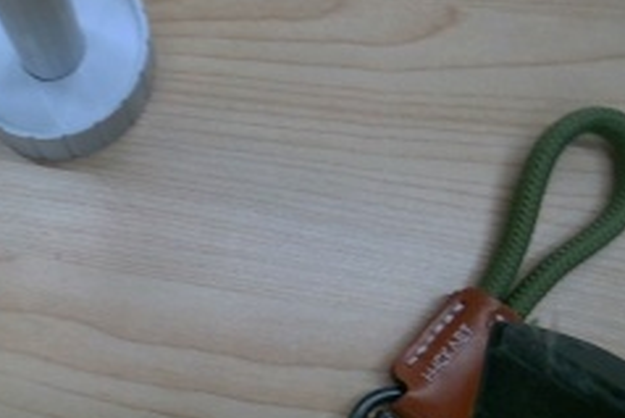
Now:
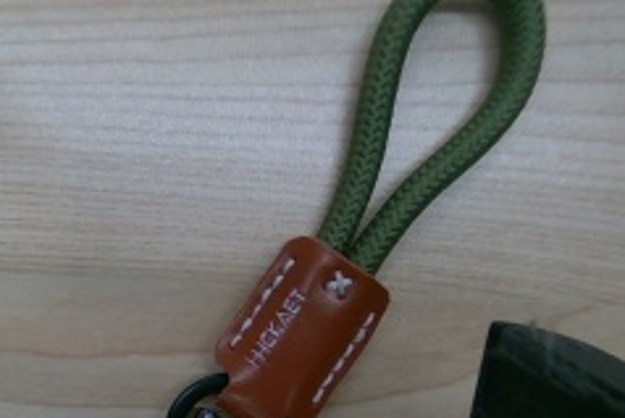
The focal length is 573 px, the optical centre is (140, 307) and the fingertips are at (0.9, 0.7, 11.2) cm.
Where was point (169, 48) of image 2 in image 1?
[370, 144]
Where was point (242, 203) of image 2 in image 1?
[417, 261]
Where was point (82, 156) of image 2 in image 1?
[295, 211]
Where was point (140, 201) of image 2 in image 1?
[337, 249]
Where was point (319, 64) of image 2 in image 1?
[481, 169]
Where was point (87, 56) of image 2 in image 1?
[308, 141]
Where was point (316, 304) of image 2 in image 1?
[482, 338]
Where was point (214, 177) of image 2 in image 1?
[396, 239]
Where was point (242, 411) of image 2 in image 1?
out of view
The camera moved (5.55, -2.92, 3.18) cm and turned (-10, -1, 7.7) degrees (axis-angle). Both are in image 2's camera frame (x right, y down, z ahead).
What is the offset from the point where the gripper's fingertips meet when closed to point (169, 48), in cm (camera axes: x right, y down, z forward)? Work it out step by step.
Match in image 1: (370, 144)
Lens distortion: small
With the camera's turn undone = (370, 144) rotated by (10, 1, -7.7) degrees = (366, -6)
Shift in x = 366 - 169 = 197 px
Pixels from centre = 366 - 140 = 226 px
Depth = (focal length * move right - pixels from centre * move ahead) / shift = (573 * 5.55 - 226 * 3.18) / 197 = (3180.15 - 718.68) / 197 = 2461.47 / 197 = 12.5 cm
Right of the camera = (x - centre x) * depth / focal length = (169 - 140) * 12.5 / 573 = 0.6 cm
Down from the camera = (y - centre y) * depth / focal length = (48 - 307) * 12.5 / 573 = -5.7 cm
Offset = (right, down, depth) - fingertips = (0.6, -5.7, 12.5) - (0.9, 0.7, 11.2) = (-0.3, -6.4, 1.3) cm
Between the fingers? no
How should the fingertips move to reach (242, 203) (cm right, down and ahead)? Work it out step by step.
Match in image 1: (417, 261)
Lens distortion: small
With the camera's turn undone = (417, 261) rotated by (10, 1, -7.7) degrees = (424, 118)
Shift in x = 424 - 242 = 182 px
Pixels from centre = 424 - 140 = 284 px
Depth = (focal length * move right - pixels from centre * move ahead) / shift = (573 * 5.55 - 284 * 3.18) / 182 = (3180.15 - 903.12) / 182 = 2277.03 / 182 = 12.5 cm
Right of the camera = (x - centre x) * depth / focal length = (242 - 140) * 12.5 / 573 = 2.2 cm
Down from the camera = (y - centre y) * depth / focal length = (203 - 307) * 12.5 / 573 = -2.3 cm
Offset = (right, down, depth) - fingertips = (2.2, -2.3, 12.5) - (0.9, 0.7, 11.2) = (1.3, -3.0, 1.3) cm
Between the fingers? no
